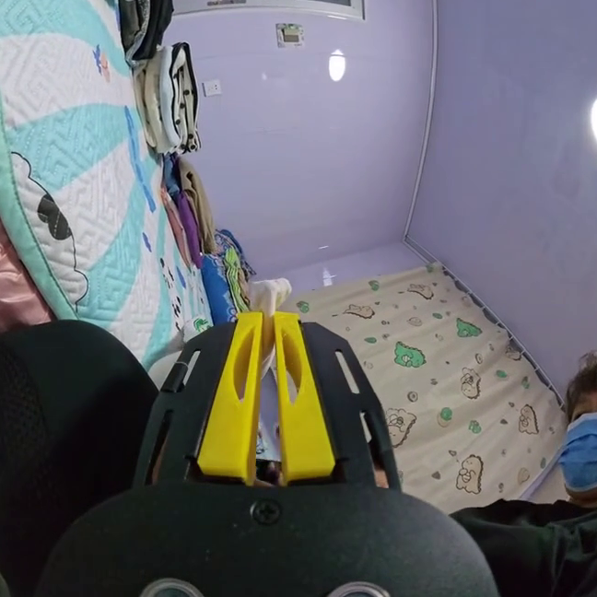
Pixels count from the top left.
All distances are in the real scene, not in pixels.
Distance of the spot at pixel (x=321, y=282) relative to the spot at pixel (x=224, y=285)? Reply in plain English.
1.28 m
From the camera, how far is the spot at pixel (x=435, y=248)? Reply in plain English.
It's roughly 2.92 m from the lens.
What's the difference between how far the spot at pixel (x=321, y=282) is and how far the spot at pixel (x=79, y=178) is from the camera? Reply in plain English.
My estimate is 2.61 m.
